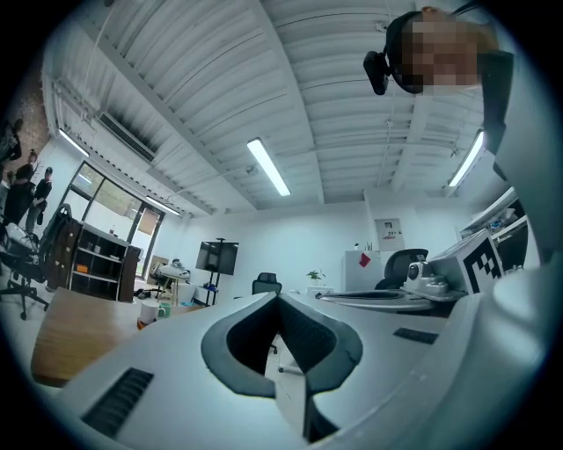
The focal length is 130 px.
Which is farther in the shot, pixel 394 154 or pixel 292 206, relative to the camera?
pixel 292 206

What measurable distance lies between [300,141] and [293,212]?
183.1 cm

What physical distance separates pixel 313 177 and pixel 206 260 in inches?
143.36

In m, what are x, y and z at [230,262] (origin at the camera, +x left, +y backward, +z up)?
(1.330, -3.273, -1.060)

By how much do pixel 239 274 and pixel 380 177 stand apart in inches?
153.15

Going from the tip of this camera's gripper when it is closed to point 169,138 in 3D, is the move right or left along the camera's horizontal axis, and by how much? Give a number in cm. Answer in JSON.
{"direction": "left", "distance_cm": 204.8}

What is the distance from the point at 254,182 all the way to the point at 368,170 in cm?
231.9

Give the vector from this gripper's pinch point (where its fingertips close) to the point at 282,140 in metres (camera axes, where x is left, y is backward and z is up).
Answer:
(-0.010, -1.722, 1.306)

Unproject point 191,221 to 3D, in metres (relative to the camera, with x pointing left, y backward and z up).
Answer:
(3.391, -4.423, 0.007)

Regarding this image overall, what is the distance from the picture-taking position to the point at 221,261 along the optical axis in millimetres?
3369

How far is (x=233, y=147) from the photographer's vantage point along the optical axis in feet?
6.55

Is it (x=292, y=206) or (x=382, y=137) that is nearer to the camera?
(x=382, y=137)

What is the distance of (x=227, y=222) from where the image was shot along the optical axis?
3939 mm

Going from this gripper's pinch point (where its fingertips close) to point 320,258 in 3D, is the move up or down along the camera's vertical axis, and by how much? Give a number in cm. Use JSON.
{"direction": "down", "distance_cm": 74.4}

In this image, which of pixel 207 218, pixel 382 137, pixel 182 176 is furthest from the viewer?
pixel 207 218

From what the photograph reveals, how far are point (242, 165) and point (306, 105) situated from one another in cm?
153.5

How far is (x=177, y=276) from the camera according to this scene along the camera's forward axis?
278.6cm

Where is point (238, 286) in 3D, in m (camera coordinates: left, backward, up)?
(1.079, -3.063, -1.642)

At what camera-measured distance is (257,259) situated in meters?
3.19

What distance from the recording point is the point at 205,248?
12.140 feet

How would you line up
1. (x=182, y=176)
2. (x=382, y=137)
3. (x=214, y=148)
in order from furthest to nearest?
(x=182, y=176)
(x=214, y=148)
(x=382, y=137)

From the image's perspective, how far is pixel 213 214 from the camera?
413.9 cm

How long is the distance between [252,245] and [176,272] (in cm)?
221.2

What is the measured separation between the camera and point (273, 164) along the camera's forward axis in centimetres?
188.7

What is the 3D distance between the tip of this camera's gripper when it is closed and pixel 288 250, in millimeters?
2992

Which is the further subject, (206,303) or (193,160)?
(206,303)

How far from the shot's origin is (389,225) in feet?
7.24
